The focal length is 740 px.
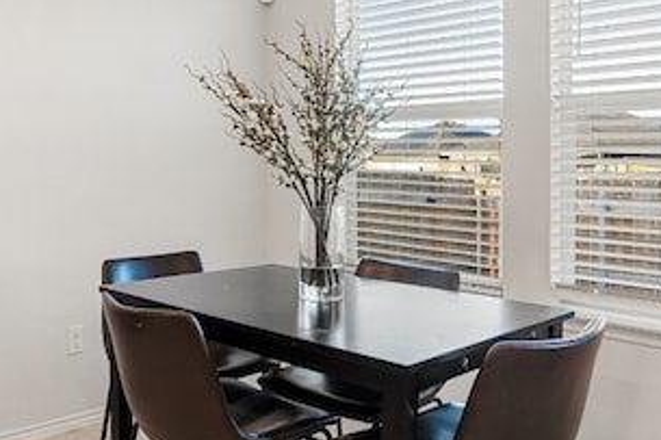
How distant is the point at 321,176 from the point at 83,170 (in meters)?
1.63

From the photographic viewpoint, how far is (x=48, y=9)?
3.19 m

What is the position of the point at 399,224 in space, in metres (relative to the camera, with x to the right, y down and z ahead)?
(0.34, 0.02, 3.60)

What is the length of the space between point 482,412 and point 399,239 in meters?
2.10

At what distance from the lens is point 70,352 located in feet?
11.1

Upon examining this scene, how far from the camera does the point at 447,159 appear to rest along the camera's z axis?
3.31 meters

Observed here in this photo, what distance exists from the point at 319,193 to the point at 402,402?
2.69ft

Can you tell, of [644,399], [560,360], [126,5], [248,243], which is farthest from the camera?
[248,243]

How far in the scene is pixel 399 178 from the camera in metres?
3.57

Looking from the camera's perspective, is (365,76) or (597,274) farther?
(365,76)

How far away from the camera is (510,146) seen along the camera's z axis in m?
2.97

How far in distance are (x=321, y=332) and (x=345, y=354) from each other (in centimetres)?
18

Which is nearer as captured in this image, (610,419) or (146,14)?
(610,419)

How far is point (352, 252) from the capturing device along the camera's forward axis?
3.84 m

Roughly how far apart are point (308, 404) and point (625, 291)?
4.14ft

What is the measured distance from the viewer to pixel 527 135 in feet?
9.54

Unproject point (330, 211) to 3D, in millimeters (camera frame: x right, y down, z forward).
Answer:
(2, -28, 2187)

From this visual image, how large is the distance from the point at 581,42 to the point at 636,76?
26 cm

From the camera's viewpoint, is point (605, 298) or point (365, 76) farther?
point (365, 76)

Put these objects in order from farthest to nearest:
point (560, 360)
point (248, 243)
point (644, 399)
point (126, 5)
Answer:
point (248, 243) → point (126, 5) → point (644, 399) → point (560, 360)

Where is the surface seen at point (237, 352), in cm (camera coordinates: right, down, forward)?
(-34, 49, 279)

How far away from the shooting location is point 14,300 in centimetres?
319

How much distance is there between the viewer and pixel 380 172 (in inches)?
144
